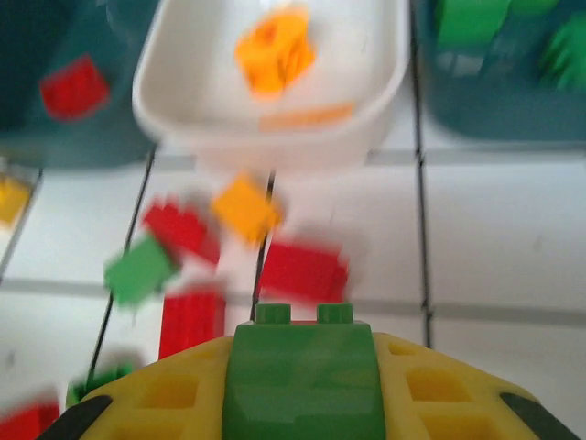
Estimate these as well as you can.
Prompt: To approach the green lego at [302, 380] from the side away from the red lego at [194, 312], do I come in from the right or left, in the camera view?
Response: right

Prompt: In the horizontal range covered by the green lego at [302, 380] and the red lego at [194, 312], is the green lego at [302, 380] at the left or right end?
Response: right

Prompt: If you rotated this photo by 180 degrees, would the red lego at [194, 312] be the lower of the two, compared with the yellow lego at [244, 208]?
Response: no

